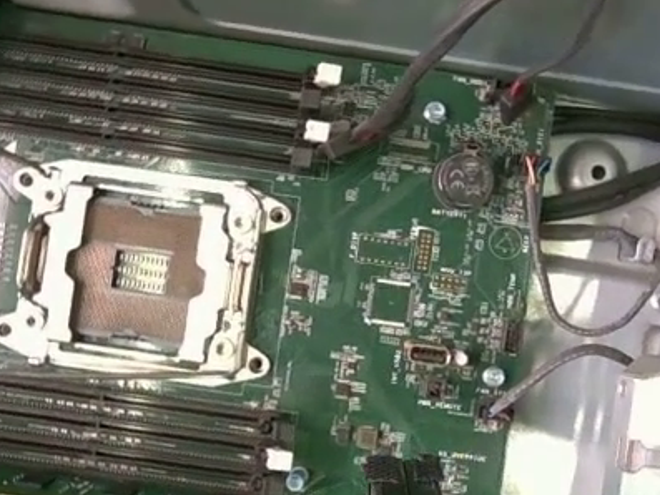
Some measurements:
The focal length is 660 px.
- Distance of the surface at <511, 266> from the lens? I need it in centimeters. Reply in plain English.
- About 24.3 cm.
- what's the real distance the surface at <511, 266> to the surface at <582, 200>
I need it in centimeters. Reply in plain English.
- About 4.2 cm apart.
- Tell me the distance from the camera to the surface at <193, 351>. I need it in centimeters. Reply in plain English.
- Roughly 23.9 cm from the viewpoint.
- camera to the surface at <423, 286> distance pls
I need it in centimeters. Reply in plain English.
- Its depth is about 24.3 cm.
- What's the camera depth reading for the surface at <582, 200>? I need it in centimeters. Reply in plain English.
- About 25.3 cm from the camera.
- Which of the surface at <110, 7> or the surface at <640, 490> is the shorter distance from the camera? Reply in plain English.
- The surface at <640, 490>.
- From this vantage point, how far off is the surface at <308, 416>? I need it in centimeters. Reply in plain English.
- Maybe 24.1 cm.
